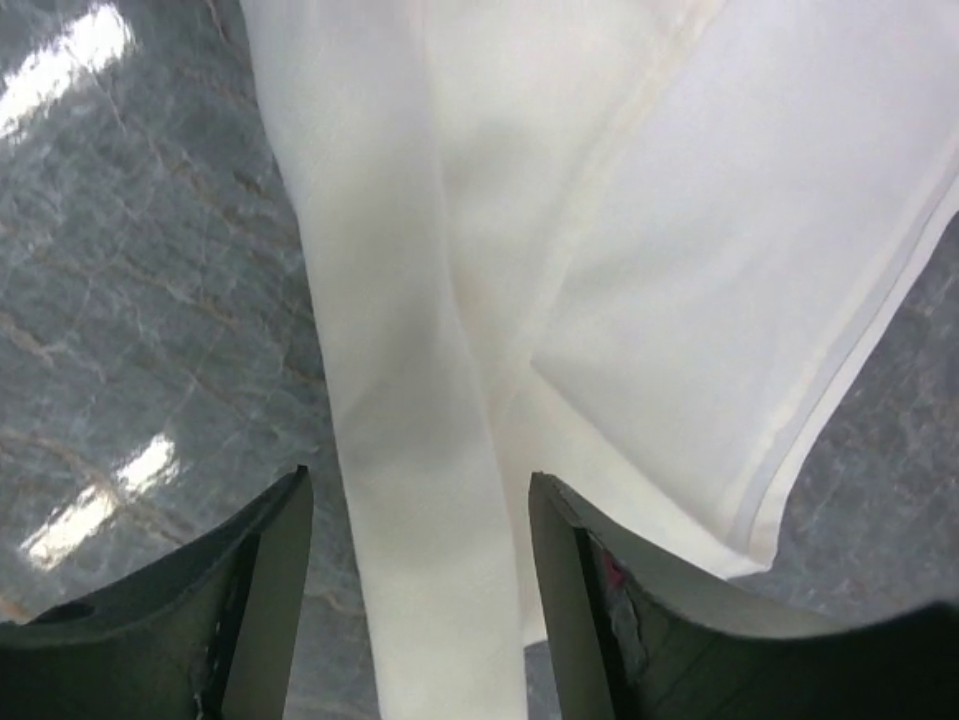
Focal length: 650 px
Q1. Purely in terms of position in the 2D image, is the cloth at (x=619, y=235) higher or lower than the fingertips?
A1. In the 2D image, the cloth at (x=619, y=235) appears higher than the fingertips.

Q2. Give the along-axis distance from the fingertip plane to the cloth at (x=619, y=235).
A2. The cloth at (x=619, y=235) is 8.8 cm ahead.

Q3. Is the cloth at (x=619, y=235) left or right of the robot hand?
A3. right

